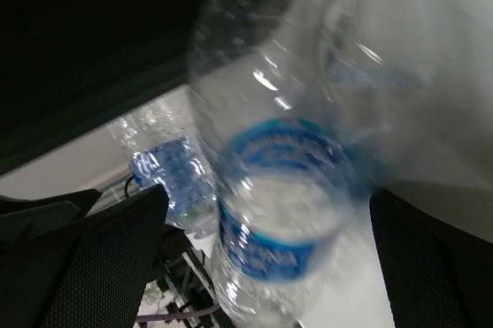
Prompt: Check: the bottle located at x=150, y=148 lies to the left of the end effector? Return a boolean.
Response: True

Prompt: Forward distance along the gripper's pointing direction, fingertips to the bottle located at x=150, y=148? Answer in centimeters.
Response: About 12.9 cm, forward only.

